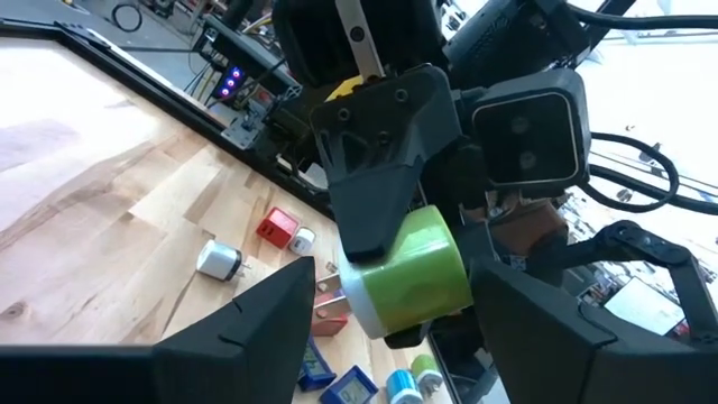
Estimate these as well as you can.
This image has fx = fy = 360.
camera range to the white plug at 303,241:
21 inches
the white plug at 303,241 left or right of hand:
left
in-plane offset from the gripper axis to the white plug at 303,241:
left by 4 inches; down by 7 inches
